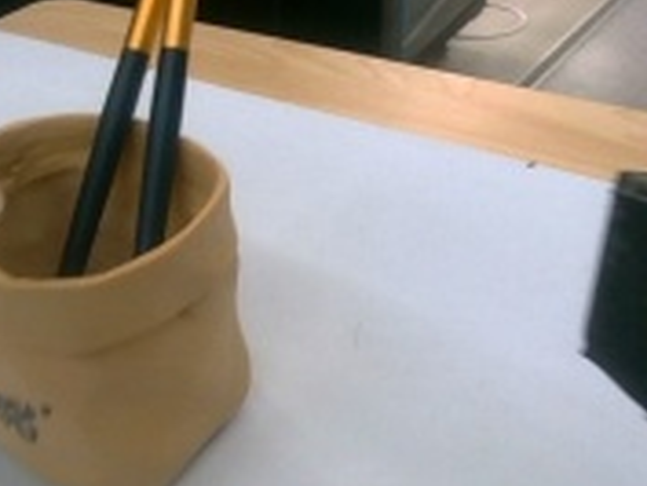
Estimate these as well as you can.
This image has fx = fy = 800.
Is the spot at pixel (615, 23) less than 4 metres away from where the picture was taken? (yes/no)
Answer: Yes
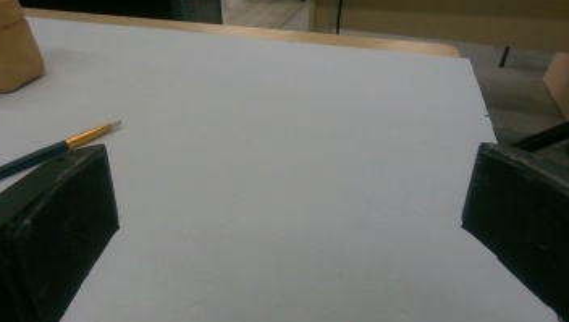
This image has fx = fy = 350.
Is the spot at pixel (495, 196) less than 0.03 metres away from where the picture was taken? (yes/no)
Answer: No
